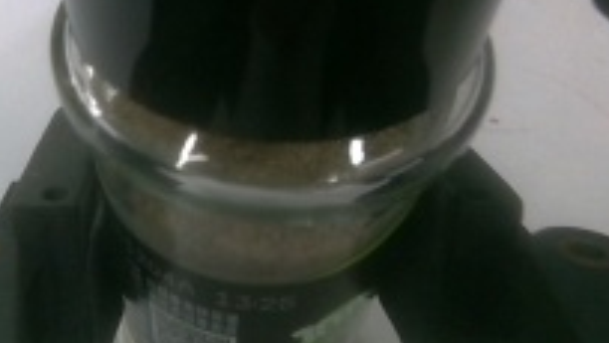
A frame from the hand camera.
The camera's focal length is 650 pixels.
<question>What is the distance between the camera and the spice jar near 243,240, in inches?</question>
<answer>2.2in.</answer>
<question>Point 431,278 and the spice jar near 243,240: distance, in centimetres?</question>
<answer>I get 2.4cm.</answer>
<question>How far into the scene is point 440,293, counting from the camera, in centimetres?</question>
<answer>7.1cm from the camera.</answer>
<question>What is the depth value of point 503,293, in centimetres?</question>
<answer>Roughly 7.0cm from the viewpoint.</answer>
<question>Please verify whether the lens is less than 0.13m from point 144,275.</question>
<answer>yes</answer>
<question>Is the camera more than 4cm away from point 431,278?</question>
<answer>yes</answer>
